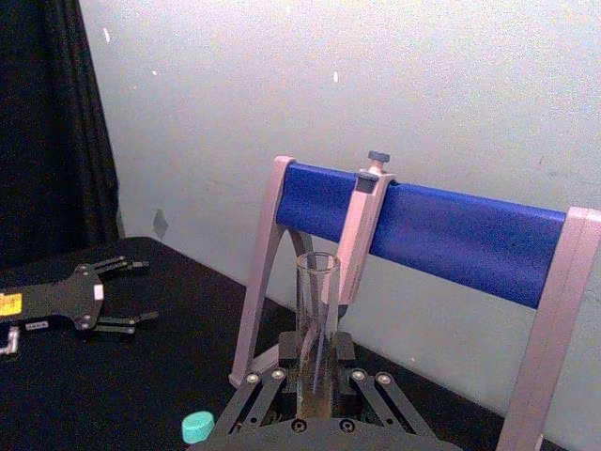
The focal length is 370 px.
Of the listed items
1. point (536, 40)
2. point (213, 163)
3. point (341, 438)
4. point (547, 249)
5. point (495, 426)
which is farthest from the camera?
point (213, 163)

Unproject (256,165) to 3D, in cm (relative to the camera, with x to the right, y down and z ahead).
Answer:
(-6.6, -9.7, 59.5)

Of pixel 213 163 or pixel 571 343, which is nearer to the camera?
pixel 571 343

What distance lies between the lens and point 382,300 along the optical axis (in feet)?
1.632

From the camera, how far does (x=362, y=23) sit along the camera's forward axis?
419 mm

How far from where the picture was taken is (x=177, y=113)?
2.297ft

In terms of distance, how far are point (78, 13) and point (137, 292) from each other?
659 mm

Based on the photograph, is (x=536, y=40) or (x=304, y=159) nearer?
(x=536, y=40)

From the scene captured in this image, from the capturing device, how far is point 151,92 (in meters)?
0.738

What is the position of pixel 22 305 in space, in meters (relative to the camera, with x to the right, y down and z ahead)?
(-0.268, 0.078, 0.355)

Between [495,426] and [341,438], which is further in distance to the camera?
[495,426]

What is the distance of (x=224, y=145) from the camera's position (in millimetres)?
634

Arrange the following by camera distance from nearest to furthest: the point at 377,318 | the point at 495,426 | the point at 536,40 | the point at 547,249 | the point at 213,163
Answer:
the point at 547,249
the point at 536,40
the point at 495,426
the point at 377,318
the point at 213,163

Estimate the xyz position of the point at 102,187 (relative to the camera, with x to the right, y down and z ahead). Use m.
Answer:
(-0.492, -0.097, 0.927)

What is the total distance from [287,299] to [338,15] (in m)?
0.426

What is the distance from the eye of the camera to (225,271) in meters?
0.731

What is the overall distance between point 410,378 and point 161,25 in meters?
0.707

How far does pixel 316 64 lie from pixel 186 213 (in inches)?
17.09

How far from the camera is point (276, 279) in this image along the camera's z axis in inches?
24.99

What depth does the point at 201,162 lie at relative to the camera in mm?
690

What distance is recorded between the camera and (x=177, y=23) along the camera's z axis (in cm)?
63.3

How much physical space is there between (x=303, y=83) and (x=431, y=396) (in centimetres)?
42.8

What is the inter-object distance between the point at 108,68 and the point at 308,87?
0.576 m
